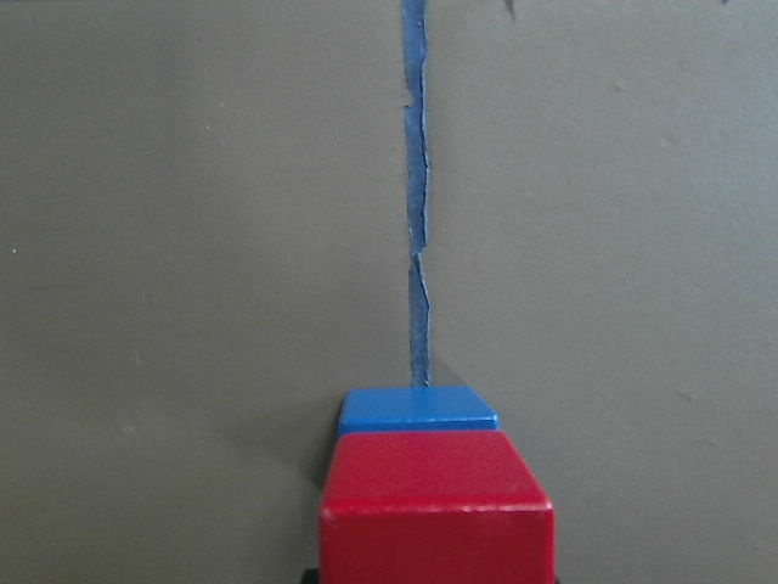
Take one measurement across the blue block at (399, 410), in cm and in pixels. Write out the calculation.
Actual size: about 5.0 cm
Endpoints: (341, 413), (490, 406)
Size in the image = sqrt((490 - 341)^2 + (413 - 406)^2) = 149 px
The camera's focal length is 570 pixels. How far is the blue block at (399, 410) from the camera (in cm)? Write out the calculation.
Depth = focal length * actual size / size in the image = 570 * 5.0 / 149 = 19.1 cm
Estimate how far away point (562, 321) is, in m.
0.225
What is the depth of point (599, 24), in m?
0.223
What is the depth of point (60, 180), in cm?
21.5
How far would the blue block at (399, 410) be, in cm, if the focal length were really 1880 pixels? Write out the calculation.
Depth = focal length * actual size / size in the image = 1880 * 5.0 / 149 = 63.1 cm
